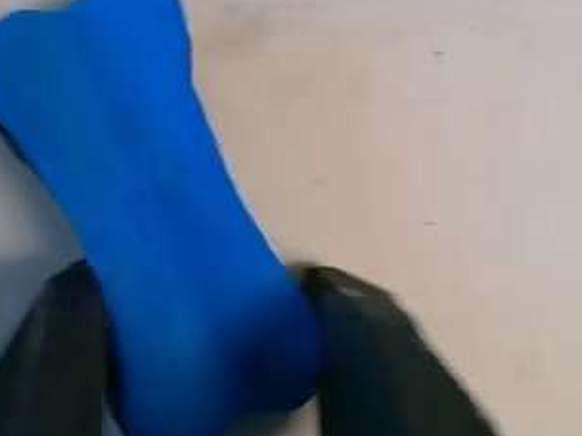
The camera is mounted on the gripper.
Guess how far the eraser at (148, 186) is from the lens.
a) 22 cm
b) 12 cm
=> b)
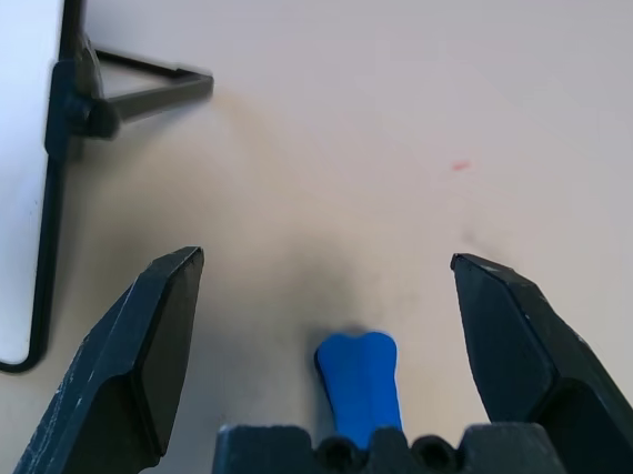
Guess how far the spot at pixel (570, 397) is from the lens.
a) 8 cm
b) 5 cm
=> a)
